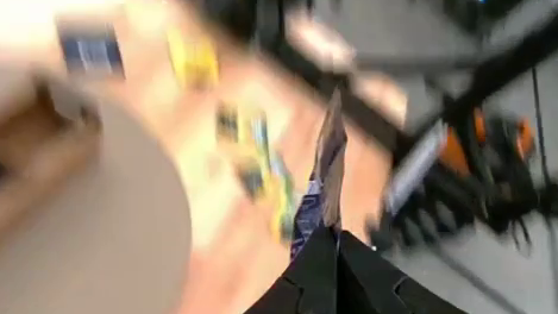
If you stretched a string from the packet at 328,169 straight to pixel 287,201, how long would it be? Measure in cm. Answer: approximately 41.0 centimetres
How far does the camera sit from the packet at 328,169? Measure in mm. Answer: approximately 119 millimetres
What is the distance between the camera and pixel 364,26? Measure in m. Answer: approximately 2.763 metres
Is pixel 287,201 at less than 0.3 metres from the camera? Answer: no
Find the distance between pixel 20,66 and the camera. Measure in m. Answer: approximately 0.450 metres
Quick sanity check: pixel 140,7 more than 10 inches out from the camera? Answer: yes
